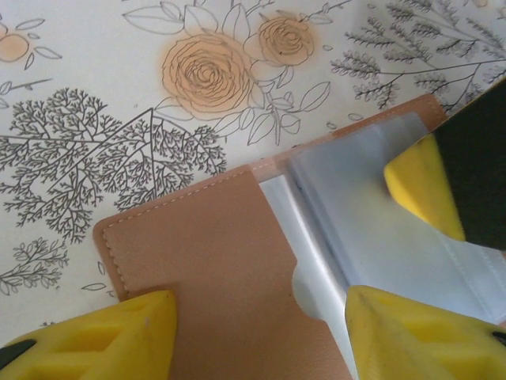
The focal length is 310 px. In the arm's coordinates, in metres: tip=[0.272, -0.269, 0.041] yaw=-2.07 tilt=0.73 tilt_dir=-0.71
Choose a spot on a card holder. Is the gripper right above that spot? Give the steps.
Card holder: at (213, 269)
Spot straight below the gripper: (250, 297)
Offset right in the picture: about -0.014 m
Offset up in the picture: about 0.011 m
Picture right, in the arm's axes = (cos(yaw), sin(yaw)) = (cos(-2.07), sin(-2.07)) = (-0.479, -0.878)
Picture up, in the arm's axes = (-sin(yaw), cos(yaw)) = (0.878, -0.479)
Move = offset right * picture right + offset up * picture up = -0.014 * (-0.479, -0.878) + 0.011 * (0.878, -0.479) = (0.016, 0.007) m
New position = tip + move = (0.272, -0.269) + (0.016, 0.007) = (0.288, -0.262) m
Length of the move = sqrt(0.016^2 + 0.007^2) = 0.017 m
Lined up (within 0.02 m)? 0.017 < 0.02, so yes
